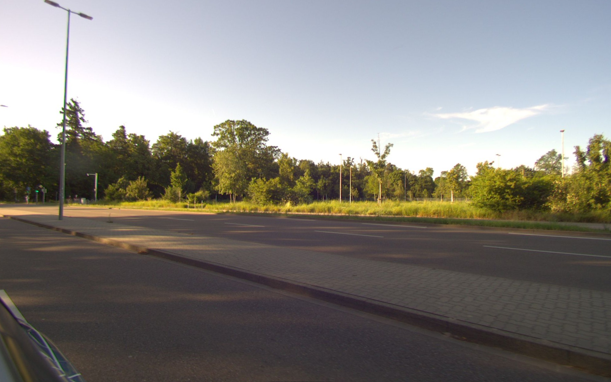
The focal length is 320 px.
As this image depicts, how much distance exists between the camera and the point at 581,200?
17.3 meters

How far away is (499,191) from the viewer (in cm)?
1893

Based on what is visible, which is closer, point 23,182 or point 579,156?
point 579,156

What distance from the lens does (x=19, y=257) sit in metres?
7.62

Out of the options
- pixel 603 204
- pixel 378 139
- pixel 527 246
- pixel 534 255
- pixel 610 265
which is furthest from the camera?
pixel 378 139

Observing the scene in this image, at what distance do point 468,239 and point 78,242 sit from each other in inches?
468

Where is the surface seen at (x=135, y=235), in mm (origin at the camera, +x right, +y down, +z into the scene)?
(-5746, 1458, 10690)

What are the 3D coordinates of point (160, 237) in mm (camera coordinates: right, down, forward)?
(-4539, 1419, 9886)

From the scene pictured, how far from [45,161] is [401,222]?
301 ft

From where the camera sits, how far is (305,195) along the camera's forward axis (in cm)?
3128

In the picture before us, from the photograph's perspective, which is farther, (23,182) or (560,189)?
(23,182)

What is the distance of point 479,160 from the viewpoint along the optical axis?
1509 inches

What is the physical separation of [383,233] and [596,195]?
14243 millimetres

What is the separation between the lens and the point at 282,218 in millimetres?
18747

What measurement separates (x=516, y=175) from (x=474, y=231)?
1001 centimetres

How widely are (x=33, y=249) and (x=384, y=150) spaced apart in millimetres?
22057

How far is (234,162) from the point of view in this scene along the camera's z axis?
34.6 meters

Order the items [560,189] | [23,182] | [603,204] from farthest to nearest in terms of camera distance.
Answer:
[23,182]
[560,189]
[603,204]

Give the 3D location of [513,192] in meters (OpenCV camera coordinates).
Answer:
(12.15, 0.09, 18.75)

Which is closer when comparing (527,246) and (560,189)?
(527,246)

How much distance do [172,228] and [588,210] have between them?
21064 mm

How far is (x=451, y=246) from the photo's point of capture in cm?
829

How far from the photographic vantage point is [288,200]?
3055 cm
